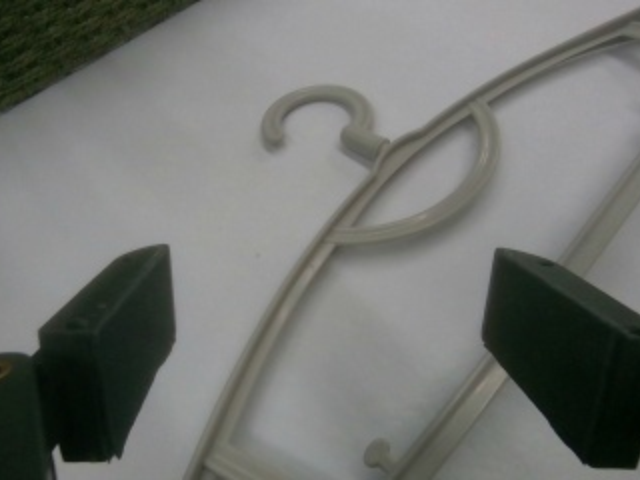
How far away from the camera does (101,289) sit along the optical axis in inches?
2.98

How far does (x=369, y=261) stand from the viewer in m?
0.204

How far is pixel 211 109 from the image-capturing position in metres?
0.279

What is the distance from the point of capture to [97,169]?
0.259 m

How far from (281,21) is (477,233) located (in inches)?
8.98

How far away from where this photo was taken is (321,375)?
0.177m

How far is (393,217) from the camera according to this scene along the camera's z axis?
21.6cm

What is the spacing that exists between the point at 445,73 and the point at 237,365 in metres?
0.213

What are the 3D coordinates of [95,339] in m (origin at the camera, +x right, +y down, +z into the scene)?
(-0.034, 0.015, 0.063)

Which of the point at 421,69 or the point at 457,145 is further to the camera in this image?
the point at 421,69

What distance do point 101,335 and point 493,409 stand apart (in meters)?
0.147

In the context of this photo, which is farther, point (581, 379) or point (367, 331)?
point (367, 331)

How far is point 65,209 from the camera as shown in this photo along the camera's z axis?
244mm

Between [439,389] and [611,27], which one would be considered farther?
[611,27]

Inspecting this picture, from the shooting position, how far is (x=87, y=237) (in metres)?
0.230

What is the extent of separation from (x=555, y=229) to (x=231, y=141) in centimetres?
17.8

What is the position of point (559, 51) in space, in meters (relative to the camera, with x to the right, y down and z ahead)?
(0.140, -0.111, 0.263)

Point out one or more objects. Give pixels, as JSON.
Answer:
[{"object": "hanger", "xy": [387, 201]}]
